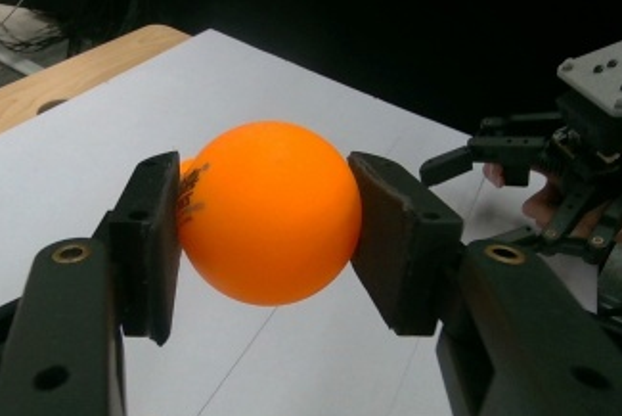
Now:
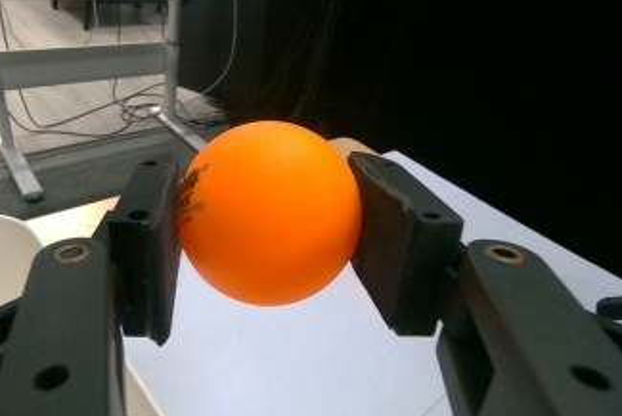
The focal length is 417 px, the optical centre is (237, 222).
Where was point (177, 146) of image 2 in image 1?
[9, 78]
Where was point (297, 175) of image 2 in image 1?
moved
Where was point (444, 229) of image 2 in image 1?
on the gripper
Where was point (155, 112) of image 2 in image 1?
out of view
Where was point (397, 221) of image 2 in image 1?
on the gripper
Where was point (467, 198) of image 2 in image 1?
[295, 71]
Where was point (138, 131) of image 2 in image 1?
out of view
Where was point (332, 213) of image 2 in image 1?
moved
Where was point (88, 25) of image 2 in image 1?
out of view
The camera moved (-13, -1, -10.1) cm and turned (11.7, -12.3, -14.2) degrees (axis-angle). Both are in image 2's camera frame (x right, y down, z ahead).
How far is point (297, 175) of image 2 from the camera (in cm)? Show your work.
Match in image 1: it moved, so can't triangulate
Depth ≈ 9.3 cm
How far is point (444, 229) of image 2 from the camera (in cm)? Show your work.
Match in image 1: it moves with the camera, so can't triangulate
Depth ≈ 7.9 cm
